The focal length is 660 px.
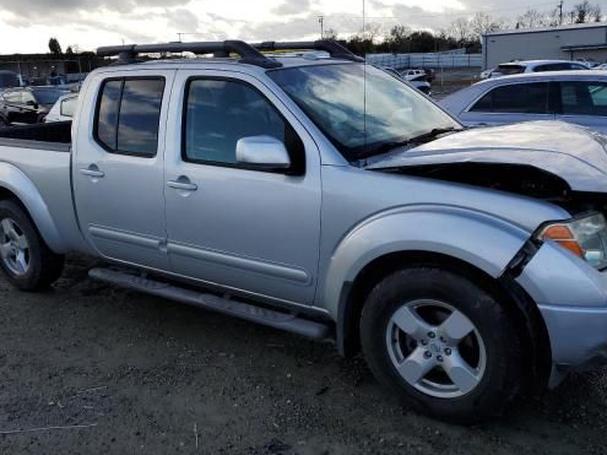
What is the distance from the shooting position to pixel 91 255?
16.1ft

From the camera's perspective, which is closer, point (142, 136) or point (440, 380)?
point (440, 380)

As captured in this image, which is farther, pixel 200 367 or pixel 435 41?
pixel 435 41

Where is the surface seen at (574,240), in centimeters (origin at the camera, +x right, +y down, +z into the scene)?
(119, 6, 291)

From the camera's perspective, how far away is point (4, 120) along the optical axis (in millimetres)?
17808

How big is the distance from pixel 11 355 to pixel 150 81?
6.73ft

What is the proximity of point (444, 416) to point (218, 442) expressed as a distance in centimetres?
113

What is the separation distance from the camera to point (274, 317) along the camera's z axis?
3767 millimetres

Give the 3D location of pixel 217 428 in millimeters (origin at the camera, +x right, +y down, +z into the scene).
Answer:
(-444, 1039, 3359)

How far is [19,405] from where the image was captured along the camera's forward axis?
3.66m

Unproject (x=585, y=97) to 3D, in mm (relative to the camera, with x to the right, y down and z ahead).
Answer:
(3068, -1414, 7260)

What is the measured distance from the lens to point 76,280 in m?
5.83

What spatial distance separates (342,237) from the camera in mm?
3427

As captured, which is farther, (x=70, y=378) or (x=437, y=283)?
(x=70, y=378)

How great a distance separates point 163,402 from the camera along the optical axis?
11.9 ft

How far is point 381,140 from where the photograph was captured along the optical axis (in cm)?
384

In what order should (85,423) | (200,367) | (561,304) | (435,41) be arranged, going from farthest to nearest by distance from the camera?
(435,41) → (200,367) → (85,423) → (561,304)

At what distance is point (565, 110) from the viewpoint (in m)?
7.36

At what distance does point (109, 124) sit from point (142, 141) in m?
0.42

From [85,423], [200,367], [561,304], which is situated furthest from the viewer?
[200,367]

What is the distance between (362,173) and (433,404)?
1208 mm

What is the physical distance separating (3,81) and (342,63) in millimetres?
41173

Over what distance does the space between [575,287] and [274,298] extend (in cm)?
168
